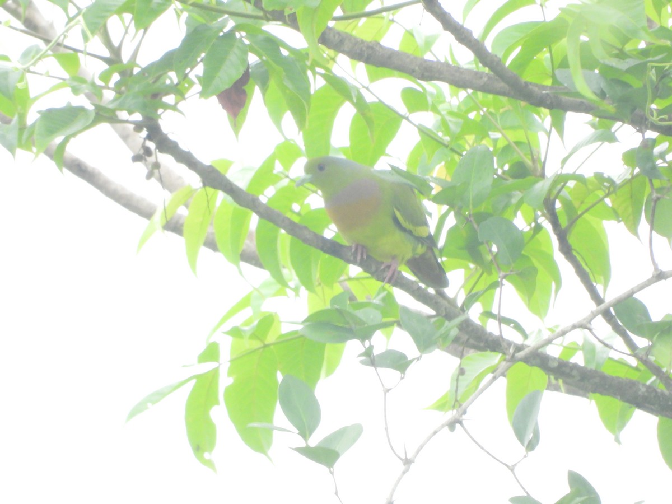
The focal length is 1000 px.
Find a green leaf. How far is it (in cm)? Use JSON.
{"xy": [203, 409], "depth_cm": 120.8}
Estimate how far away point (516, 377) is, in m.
1.212
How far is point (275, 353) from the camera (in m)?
1.194
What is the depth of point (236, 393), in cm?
119.1
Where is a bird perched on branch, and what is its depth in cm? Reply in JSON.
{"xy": [377, 216], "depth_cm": 144.0}
